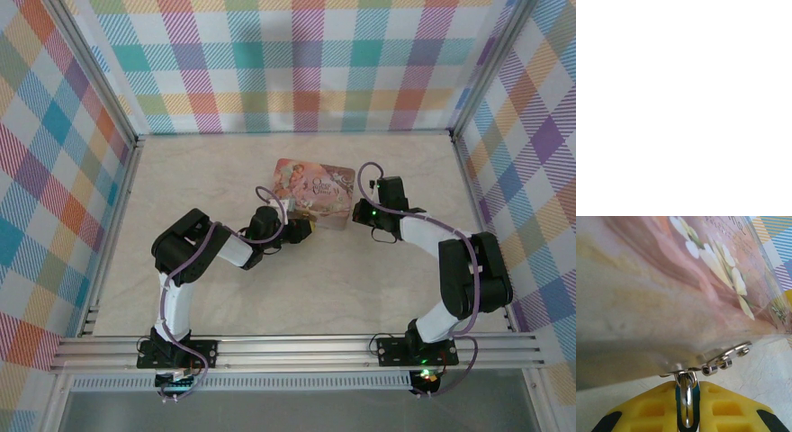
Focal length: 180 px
Input: What is the separation between the fingertips and the metal shackle at (687, 396)?
Output: 2.4cm
